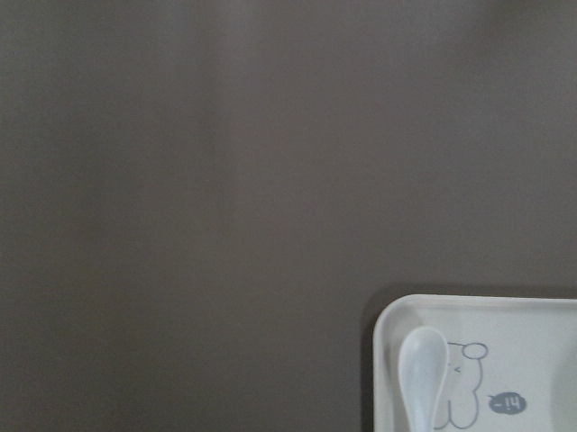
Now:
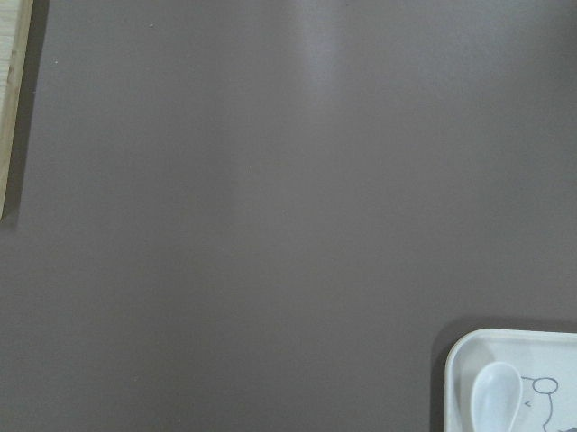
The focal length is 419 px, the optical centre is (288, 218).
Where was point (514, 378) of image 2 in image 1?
[440, 344]
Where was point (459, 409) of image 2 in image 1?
[388, 376]
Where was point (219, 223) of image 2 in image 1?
[141, 195]
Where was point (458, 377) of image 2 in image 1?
[387, 345]
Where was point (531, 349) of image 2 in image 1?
[460, 315]
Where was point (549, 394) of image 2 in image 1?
[479, 359]
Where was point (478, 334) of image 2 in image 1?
[406, 300]
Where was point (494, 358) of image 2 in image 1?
[423, 324]
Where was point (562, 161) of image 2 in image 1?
[491, 125]
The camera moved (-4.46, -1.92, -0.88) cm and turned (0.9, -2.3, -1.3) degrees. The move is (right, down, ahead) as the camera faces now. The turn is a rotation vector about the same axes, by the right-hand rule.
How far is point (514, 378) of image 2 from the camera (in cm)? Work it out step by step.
Same point in image 1: (440, 344)
Lens distortion: small
With the camera's turn undone = (440, 344) rotated by (-0.9, 2.3, 1.3) degrees = (457, 357)
Parallax in x = 457 − 514 = -57 px
Pixels from centre = 457 − 288 = 169 px
Depth = (focal length × move right − pixels from centre × move ahead) ÷ parallax = (419 × (-4.46) − 169 × (-0.88)) ÷ (-57) = (-1868.74 − (-148.72)) ÷ (-57) = -1720.02 ÷ (-57) = 30.2 cm
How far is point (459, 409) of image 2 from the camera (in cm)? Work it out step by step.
Same point in image 1: (388, 376)
Lens distortion: small
With the camera's turn undone = (388, 376) rotated by (-0.9, 2.3, 1.3) degrees = (403, 388)
Parallax in x = 403 − 459 = -56 px
Pixels from centre = 403 − 288 = 115 px
Depth = (focal length × move right − pixels from centre × move ahead) ÷ parallax = (419 × (-4.46) − 115 × (-0.88)) ÷ (-56) = (-1868.74 − (-101.2)) ÷ (-56) = -1767.54 ÷ (-56) = 31.6 cm
